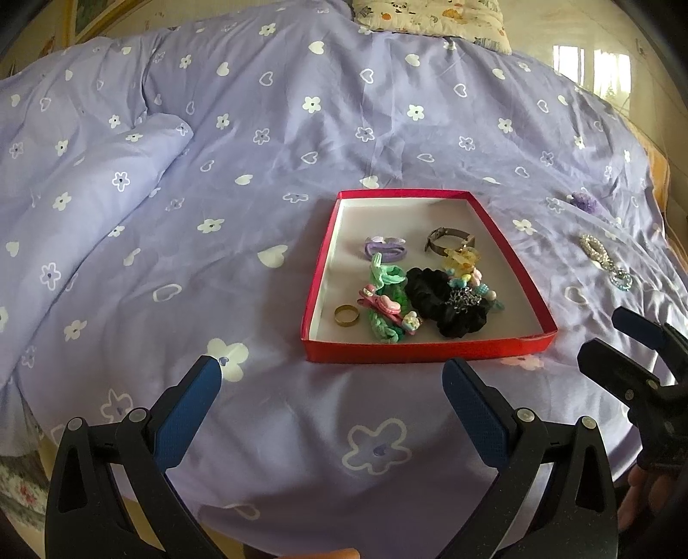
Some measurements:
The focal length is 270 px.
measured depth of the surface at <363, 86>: 46.8 centimetres
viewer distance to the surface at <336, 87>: 48.1 centimetres
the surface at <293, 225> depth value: 35.5 centimetres
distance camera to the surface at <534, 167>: 46.3 centimetres
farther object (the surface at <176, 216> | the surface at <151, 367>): The surface at <176, 216>
